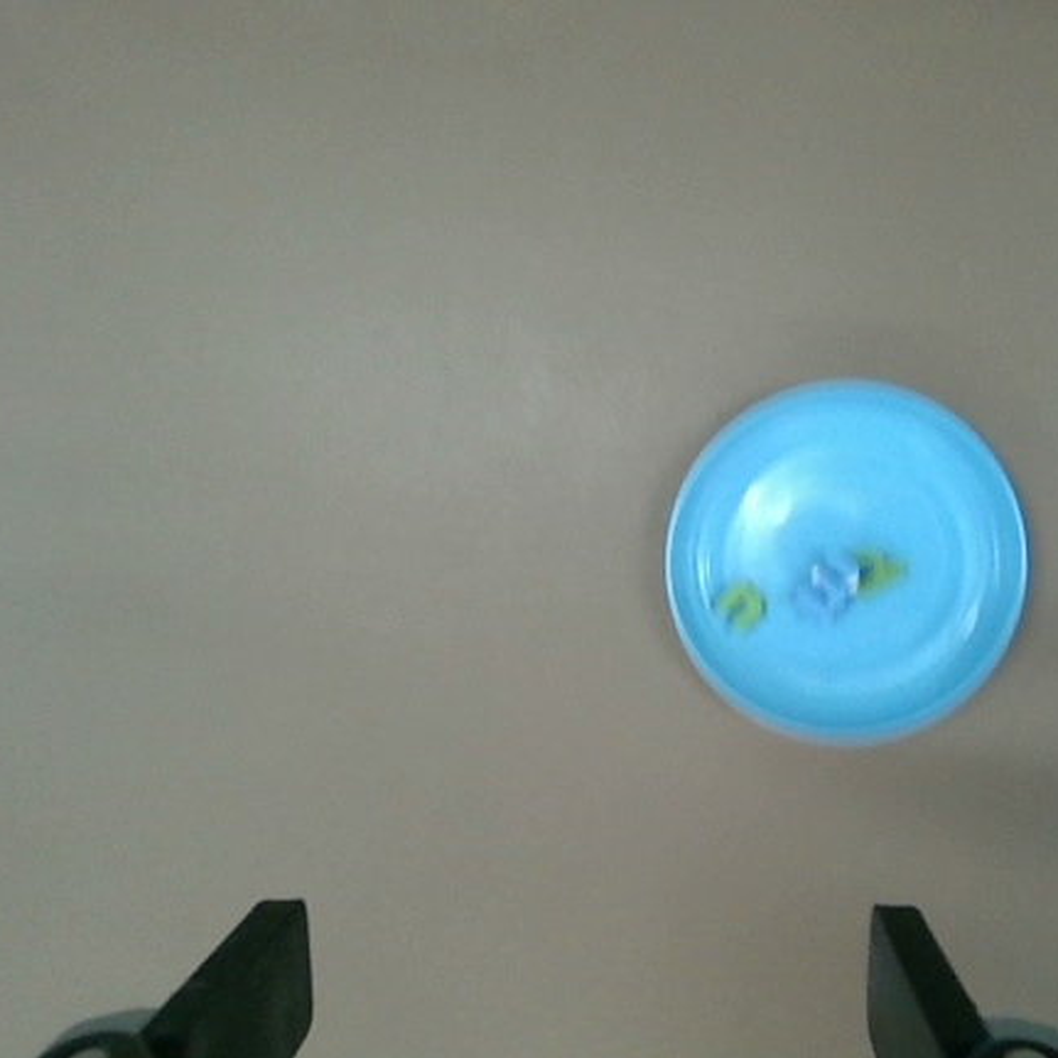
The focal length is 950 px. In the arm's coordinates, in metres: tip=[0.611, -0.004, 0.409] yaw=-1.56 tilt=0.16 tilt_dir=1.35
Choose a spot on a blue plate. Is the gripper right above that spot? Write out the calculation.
Blue plate: pixel (845, 533)
Spot straight below the gripper: (742, 667)
Error right in the image ≈ 0.061 m
Error up in the image ≈ 0.077 m
Image right, in the arm's axes = (cos(yaw), sin(yaw)) = (cos(-1.56), sin(-1.56)) = (0.011, -1.000)
Image up, in the arm's axes = (-sin(yaw), cos(yaw)) = (1.000, 0.011)
Move = error right × image right + error up × image up = 0.061 × (0.011, -1.000) + 0.077 × (1.000, 0.011) = (0.078, -0.060) m
Target = tip + move = (0.611, -0.004) + (0.078, -0.060) = (0.689, -0.064) m
Length of the move = √(0.078² + (-0.060)²) = 0.098 m
Lined up (within 0.02 m)? 0.098 ≥ 0.02, so no
